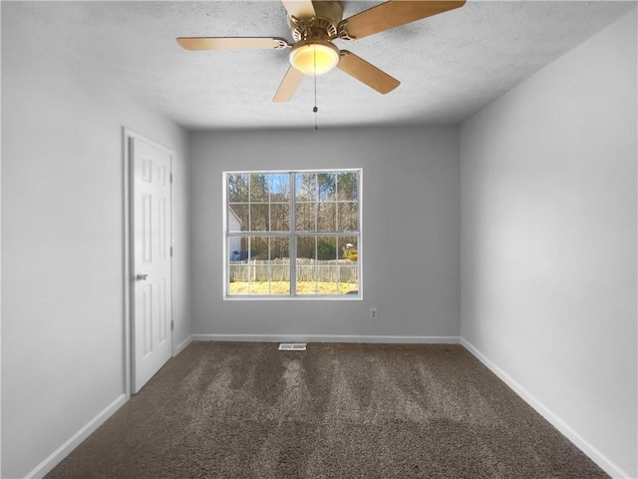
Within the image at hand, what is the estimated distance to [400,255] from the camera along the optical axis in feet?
12.5

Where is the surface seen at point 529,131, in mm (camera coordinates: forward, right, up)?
(2543, 1626, 834)

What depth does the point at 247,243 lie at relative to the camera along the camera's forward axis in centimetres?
404

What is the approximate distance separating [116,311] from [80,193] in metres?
0.92

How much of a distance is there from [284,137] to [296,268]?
5.14 ft

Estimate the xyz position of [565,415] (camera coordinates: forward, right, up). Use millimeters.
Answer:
(2174, 1626, -1160)

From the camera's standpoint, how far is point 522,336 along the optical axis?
266cm

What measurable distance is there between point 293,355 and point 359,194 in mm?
1967

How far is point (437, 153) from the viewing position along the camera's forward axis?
378 cm

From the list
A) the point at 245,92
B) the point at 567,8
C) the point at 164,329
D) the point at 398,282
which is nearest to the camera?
the point at 567,8

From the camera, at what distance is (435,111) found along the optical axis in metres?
3.29

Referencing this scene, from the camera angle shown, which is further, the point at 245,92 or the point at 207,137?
the point at 207,137

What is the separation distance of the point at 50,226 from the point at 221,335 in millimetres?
2396

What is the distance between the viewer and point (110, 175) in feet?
8.00

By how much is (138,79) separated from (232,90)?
0.69 metres

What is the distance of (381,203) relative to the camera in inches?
150

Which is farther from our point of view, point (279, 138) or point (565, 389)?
point (279, 138)

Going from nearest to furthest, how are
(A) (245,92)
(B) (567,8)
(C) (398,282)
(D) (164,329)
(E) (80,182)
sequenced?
(B) (567,8) < (E) (80,182) < (A) (245,92) < (D) (164,329) < (C) (398,282)

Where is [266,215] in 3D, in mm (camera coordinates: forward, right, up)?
(4023, -639, 298)

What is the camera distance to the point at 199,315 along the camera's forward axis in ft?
12.9

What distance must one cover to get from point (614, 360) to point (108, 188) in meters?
3.40

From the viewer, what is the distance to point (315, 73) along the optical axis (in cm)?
174

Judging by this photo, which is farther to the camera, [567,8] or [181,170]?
[181,170]
